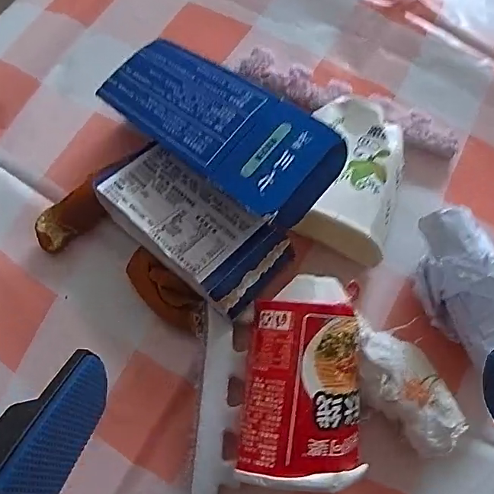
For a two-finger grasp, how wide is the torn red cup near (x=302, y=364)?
Approx. 0.050 m
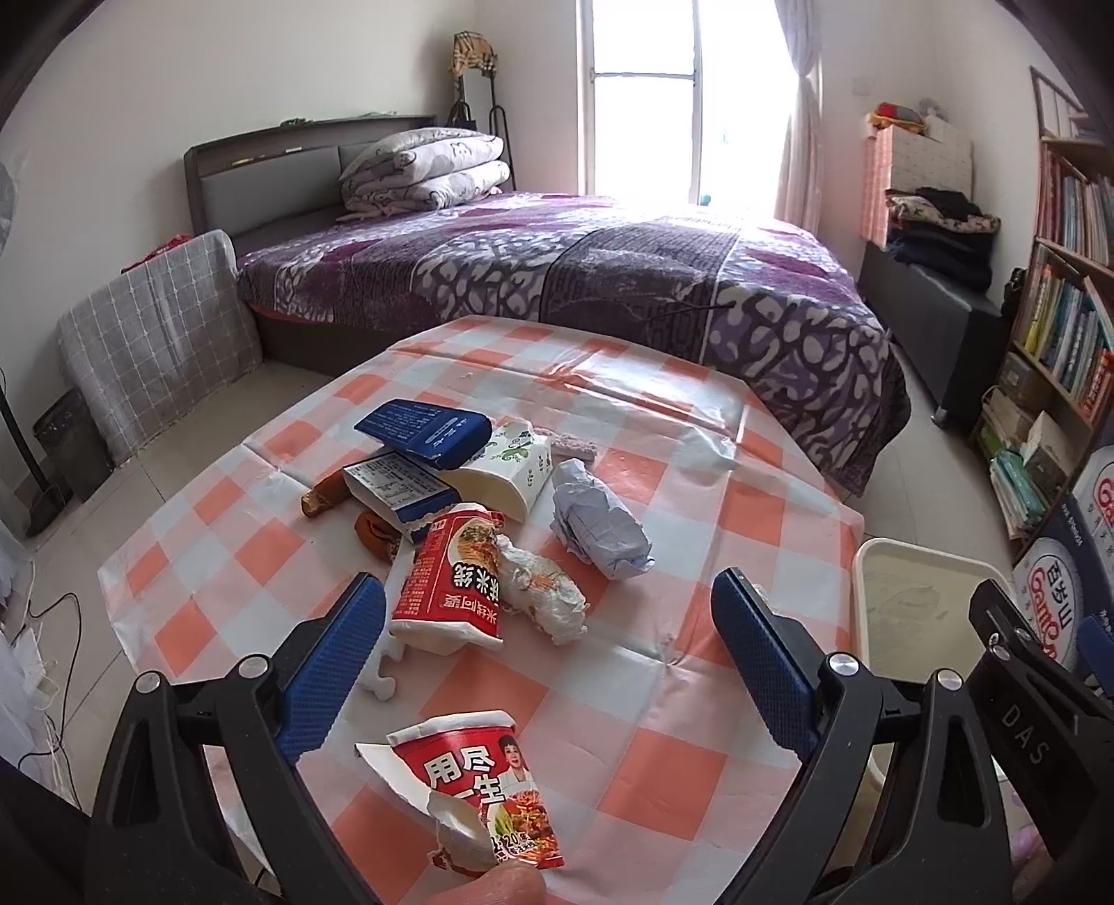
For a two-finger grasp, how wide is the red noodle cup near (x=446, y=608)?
Approx. 0.054 m
